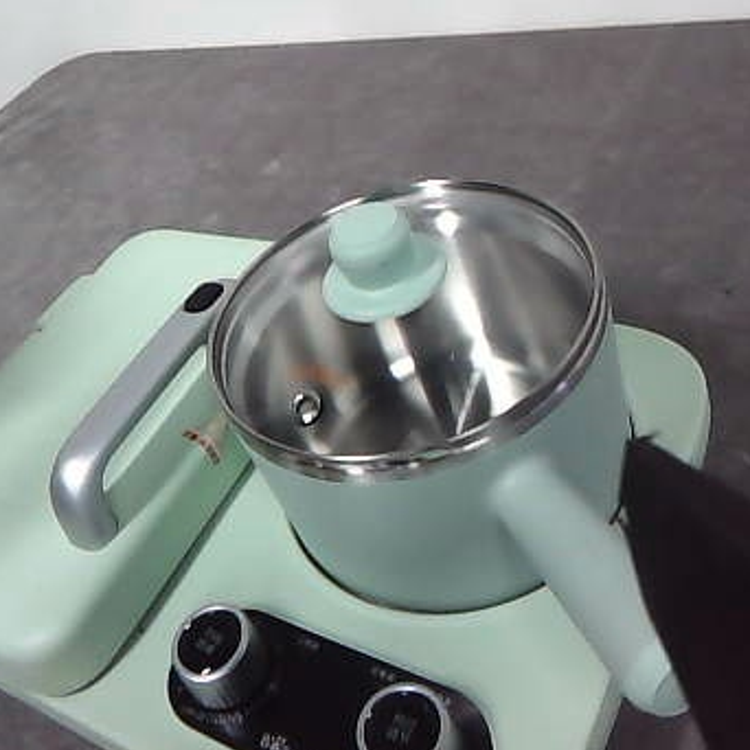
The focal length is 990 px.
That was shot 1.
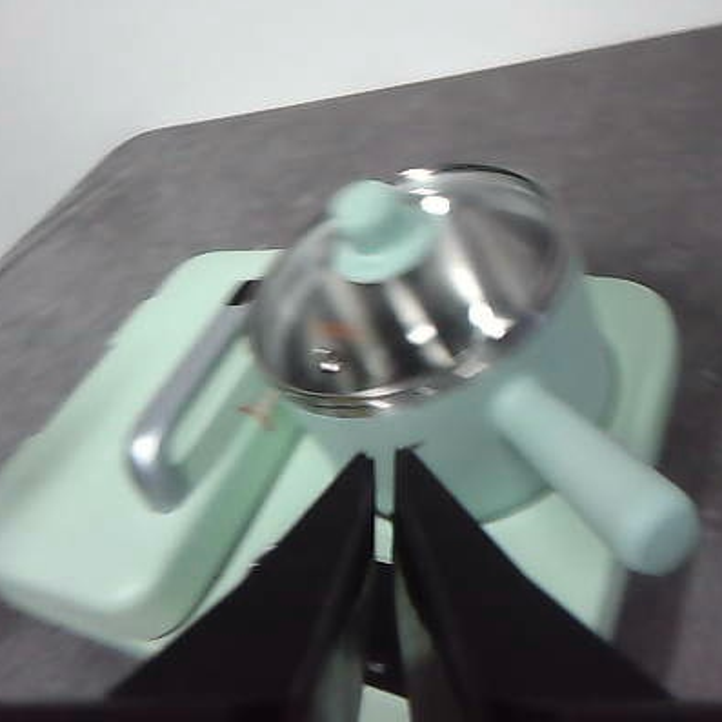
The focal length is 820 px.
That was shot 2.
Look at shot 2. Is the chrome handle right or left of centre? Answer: left
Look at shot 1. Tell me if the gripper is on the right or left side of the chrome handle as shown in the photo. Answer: right
